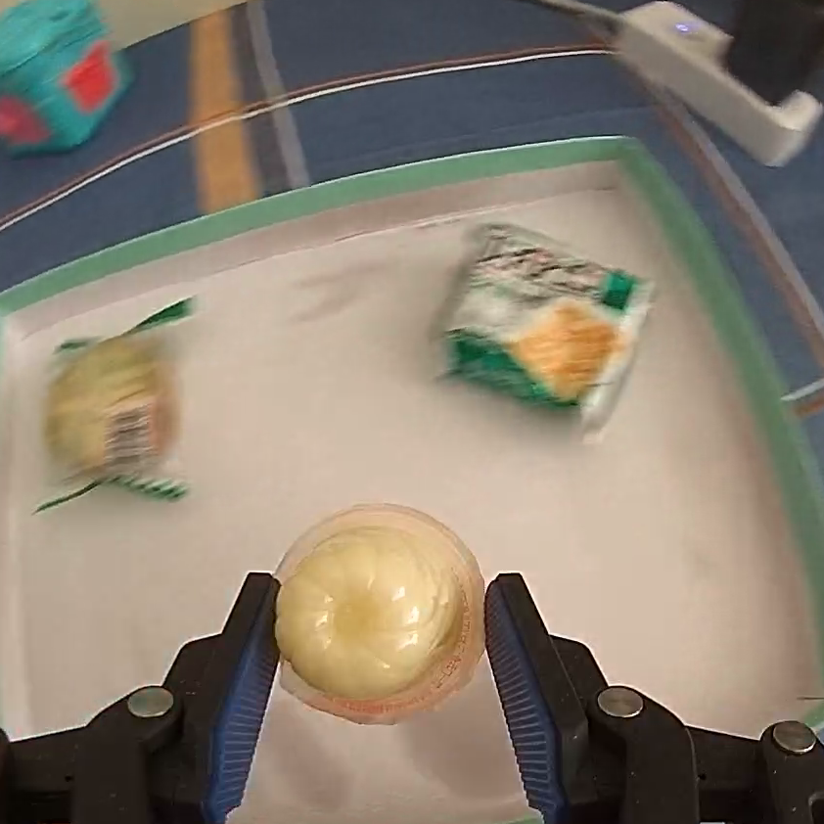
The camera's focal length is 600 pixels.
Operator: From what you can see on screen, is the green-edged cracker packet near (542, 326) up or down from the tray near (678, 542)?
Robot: up
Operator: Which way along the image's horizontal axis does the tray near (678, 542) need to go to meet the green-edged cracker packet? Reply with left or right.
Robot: left
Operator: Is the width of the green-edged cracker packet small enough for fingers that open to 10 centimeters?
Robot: yes
